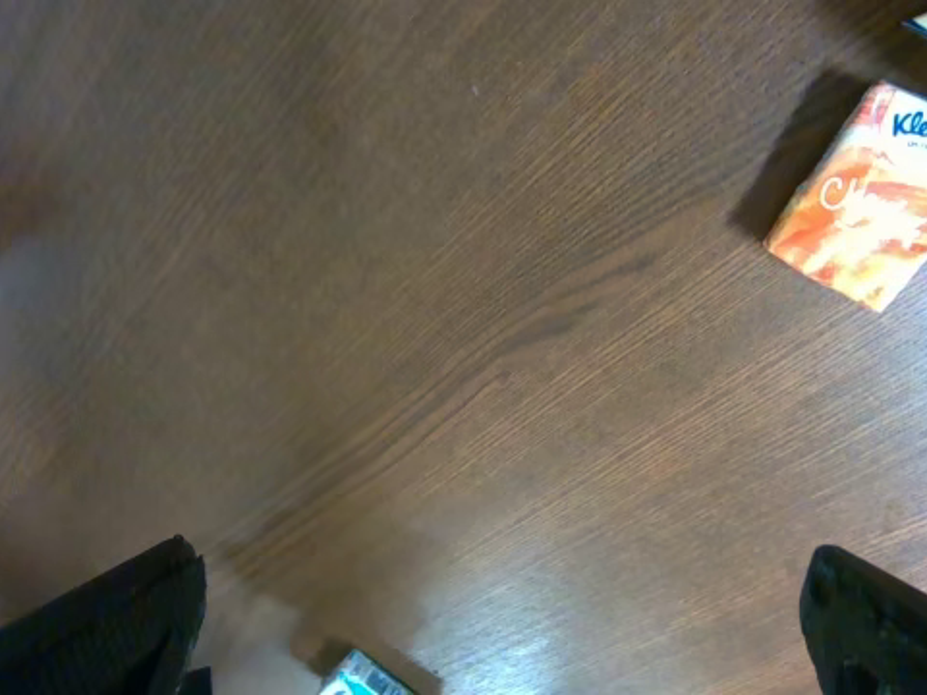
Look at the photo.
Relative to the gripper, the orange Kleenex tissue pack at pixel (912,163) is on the right.
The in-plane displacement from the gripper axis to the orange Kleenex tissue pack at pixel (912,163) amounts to 0.153 metres to the right and 0.037 metres up.
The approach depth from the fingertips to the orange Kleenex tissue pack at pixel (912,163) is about 0.170 metres.
